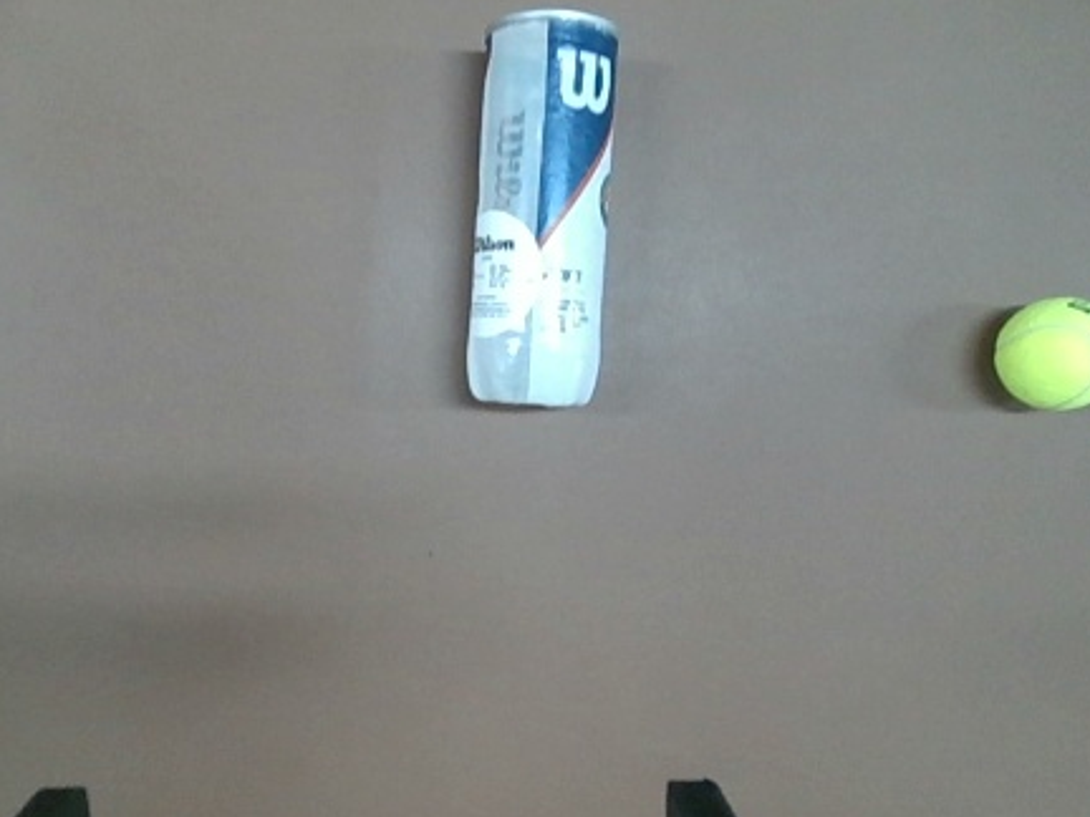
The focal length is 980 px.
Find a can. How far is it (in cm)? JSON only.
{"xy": [553, 59], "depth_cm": 51.8}
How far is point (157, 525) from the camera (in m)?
0.598
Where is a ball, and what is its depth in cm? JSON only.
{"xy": [1058, 351], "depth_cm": 55.9}
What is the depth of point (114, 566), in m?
0.599
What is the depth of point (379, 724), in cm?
61.6
